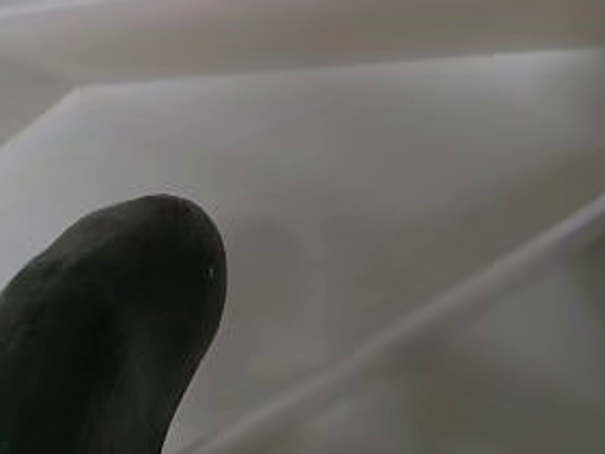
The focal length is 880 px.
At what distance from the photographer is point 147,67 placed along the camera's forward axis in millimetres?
136

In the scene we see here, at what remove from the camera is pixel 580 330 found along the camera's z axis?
108 mm

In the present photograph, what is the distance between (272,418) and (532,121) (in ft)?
0.172

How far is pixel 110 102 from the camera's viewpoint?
0.468ft

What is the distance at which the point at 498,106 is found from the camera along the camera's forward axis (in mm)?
120

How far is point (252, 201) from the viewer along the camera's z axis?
129 millimetres

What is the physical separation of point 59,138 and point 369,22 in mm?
58

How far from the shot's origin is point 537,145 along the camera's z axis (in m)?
0.116

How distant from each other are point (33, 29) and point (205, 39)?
0.080 ft

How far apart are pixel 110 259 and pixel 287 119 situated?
55 millimetres

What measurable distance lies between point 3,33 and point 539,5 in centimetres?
7.5

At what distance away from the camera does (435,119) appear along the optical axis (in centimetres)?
12.3

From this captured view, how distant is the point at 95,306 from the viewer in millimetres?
73

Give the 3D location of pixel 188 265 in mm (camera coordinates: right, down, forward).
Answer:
(-12, 4, 93)

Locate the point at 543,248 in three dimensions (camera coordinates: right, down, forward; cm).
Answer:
(2.9, 0.3, 10.6)

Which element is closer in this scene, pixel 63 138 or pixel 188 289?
pixel 188 289

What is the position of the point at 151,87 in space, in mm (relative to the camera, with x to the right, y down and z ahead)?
(-24, -22, 141)

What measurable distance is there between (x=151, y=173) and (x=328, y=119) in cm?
3.0

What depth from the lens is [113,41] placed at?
0.419ft
